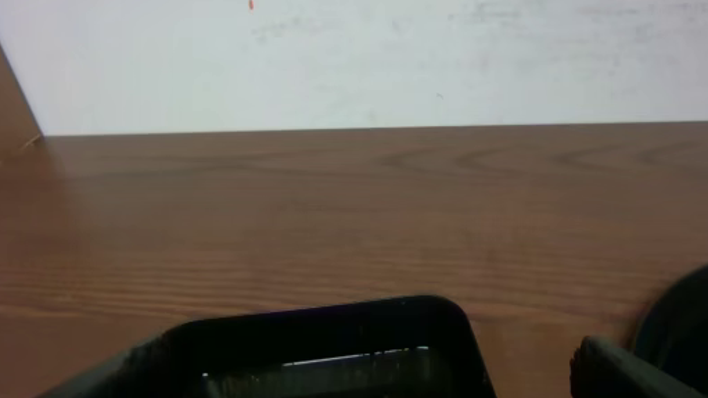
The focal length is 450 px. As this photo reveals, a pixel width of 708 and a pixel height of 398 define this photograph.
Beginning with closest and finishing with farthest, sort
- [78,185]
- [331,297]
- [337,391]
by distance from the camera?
[337,391] → [331,297] → [78,185]

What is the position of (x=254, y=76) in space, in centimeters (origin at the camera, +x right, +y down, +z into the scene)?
(-13.3, -16.3, 60.8)

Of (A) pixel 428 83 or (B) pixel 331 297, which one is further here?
(A) pixel 428 83

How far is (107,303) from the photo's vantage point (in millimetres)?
367

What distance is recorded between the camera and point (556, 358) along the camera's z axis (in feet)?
0.931

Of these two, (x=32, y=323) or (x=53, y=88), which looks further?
(x=53, y=88)

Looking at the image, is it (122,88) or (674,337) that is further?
(122,88)

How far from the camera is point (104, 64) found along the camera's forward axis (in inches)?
24.48

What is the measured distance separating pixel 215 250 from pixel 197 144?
0.840 feet

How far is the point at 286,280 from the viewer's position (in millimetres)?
371

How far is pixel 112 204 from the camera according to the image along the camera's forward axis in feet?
1.641

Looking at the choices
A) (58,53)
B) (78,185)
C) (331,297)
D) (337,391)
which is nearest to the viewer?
(337,391)

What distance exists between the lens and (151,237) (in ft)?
1.447

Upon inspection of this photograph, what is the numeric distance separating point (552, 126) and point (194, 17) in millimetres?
484

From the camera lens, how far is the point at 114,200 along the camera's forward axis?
0.509 meters

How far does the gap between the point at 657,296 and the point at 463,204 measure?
182 millimetres

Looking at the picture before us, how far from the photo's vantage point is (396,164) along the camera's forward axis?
52.8 cm

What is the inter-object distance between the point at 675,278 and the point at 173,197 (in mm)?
482

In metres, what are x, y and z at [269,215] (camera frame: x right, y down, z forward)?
(-0.084, 0.017, 0.458)

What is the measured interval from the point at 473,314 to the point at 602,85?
405 millimetres

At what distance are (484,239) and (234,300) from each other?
0.217 meters

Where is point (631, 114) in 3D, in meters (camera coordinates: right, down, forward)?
(0.367, -0.112, 0.577)

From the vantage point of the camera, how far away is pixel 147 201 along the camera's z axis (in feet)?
1.640
